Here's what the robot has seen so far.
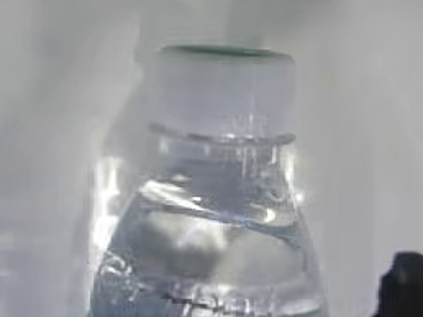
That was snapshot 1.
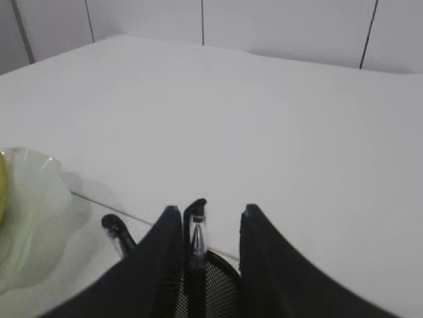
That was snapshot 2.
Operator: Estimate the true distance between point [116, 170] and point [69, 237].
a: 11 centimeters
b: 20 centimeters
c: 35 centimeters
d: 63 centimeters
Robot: a
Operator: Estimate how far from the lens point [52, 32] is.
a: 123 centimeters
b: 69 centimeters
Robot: a
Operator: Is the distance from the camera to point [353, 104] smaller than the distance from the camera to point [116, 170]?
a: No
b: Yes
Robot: a
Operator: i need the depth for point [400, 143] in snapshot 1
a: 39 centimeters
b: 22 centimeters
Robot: b
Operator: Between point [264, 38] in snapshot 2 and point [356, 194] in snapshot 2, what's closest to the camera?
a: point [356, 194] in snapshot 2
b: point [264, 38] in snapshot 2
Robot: a
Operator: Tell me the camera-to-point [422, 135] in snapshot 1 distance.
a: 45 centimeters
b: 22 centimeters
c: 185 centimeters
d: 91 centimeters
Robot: b
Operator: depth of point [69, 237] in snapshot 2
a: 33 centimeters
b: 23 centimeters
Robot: a
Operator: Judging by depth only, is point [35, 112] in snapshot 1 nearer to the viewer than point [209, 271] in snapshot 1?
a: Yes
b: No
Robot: b
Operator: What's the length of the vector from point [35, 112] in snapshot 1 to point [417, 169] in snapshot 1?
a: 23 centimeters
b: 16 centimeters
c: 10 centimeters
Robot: c
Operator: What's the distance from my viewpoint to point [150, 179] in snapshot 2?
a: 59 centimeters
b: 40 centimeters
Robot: b
